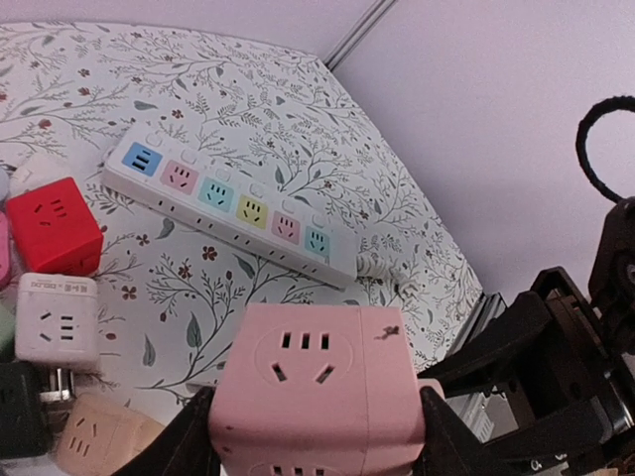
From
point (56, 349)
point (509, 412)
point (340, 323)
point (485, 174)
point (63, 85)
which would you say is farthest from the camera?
point (485, 174)

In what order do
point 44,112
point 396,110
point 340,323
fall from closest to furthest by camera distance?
1. point 340,323
2. point 44,112
3. point 396,110

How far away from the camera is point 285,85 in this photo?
0.604 metres

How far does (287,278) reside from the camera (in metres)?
0.371

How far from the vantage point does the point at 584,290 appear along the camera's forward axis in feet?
1.891

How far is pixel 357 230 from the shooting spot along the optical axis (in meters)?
0.499

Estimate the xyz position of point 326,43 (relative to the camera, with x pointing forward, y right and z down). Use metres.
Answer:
(0.778, 0.033, -0.490)

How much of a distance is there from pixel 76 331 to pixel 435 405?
0.655 ft

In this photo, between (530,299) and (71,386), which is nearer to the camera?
(530,299)

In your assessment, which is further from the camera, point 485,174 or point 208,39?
point 485,174

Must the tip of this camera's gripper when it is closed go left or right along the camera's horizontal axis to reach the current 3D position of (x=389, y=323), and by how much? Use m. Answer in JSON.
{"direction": "right", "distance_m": 0.026}

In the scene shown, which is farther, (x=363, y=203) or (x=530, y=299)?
(x=363, y=203)

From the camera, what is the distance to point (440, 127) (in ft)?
2.378

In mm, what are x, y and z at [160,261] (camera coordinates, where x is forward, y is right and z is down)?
(288, -141, 25)

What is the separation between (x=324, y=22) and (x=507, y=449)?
2.769 ft

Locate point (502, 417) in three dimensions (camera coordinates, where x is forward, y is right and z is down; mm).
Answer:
(481, 338, 331)

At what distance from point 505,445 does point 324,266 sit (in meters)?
0.288

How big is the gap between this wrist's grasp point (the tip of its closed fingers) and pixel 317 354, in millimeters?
17

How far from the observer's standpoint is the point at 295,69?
67.3cm

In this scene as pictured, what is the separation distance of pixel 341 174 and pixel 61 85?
438mm

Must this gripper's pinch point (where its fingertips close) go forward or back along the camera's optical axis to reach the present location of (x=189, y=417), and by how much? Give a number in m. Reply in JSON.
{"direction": "back", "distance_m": 0.019}

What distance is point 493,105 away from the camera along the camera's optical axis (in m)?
0.631

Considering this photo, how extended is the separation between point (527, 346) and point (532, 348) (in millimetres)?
10

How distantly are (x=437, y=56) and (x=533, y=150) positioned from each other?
308 millimetres

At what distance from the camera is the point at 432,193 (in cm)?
77.6

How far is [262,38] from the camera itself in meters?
0.649

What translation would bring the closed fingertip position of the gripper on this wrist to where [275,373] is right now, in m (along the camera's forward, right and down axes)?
(0.001, -0.012, -0.012)
